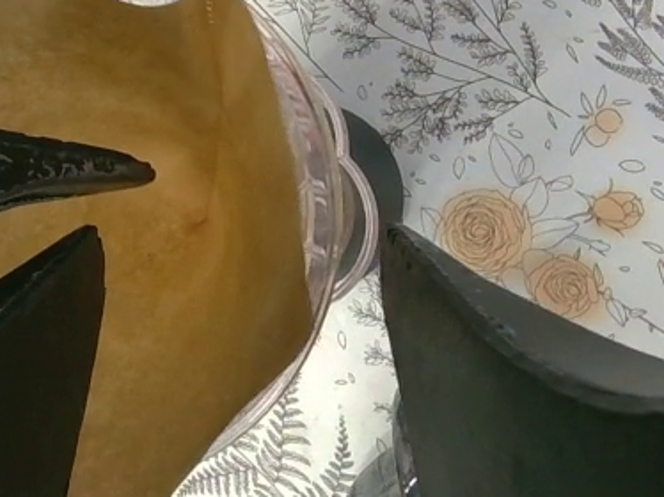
forward TCP travel left to the brown paper coffee filter at pixel x=0, y=39 ... 30mm
fingertip-to-brown paper coffee filter at pixel x=0, y=39 lateral offset ... 49mm left
